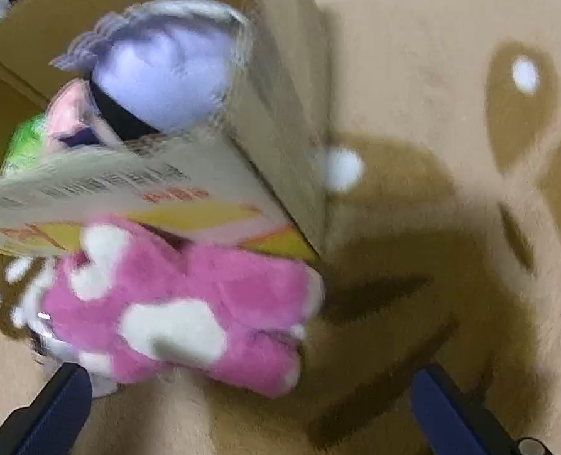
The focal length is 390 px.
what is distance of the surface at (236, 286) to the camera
5.6in.
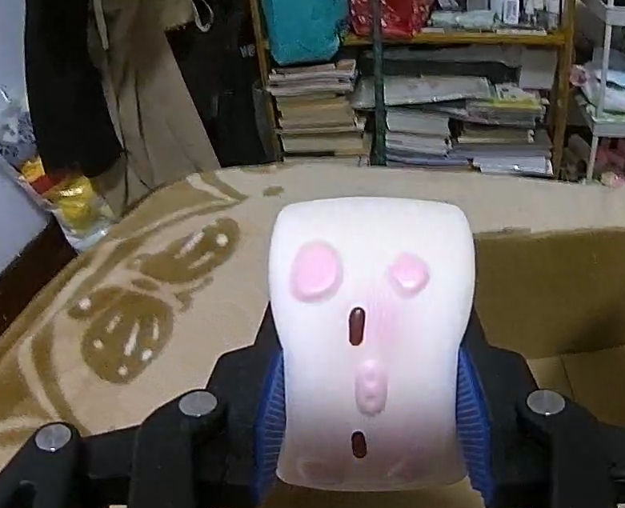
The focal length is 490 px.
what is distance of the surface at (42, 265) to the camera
46.5in.
